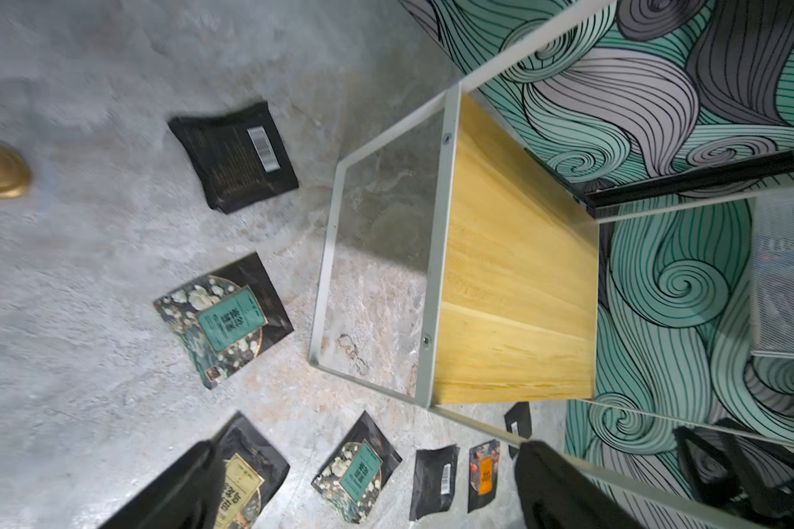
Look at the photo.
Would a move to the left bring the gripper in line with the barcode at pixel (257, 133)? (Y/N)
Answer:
Y
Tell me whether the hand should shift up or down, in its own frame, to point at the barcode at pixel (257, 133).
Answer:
up
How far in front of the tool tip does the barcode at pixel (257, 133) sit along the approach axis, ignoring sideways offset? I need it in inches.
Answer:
approx. 9.7 inches
